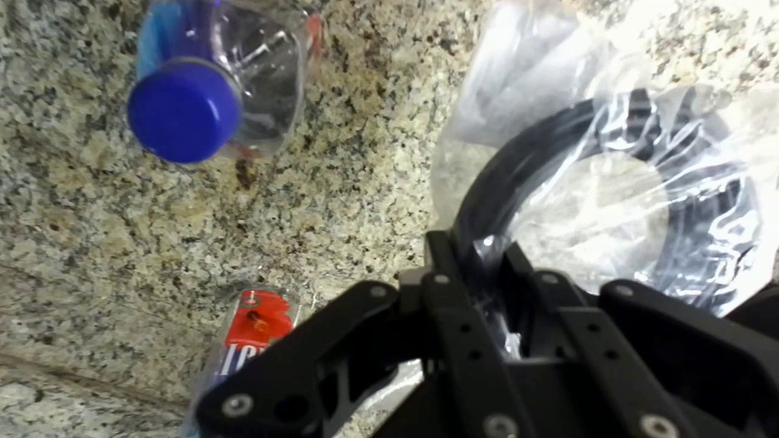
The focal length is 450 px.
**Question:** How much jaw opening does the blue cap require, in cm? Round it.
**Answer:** 3 cm

